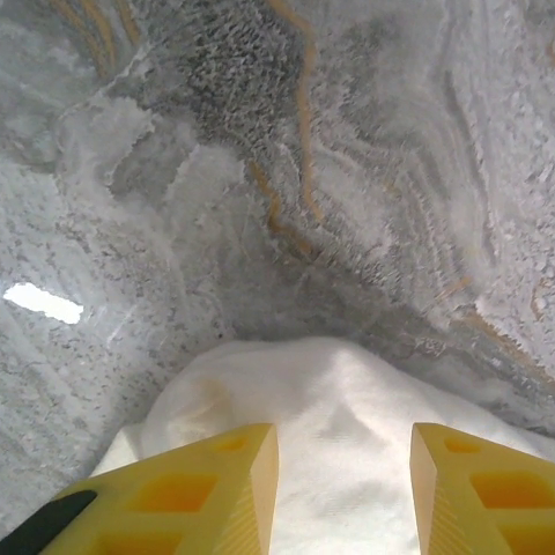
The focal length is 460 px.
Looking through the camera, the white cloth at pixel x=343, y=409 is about 11.7 centimeters away.
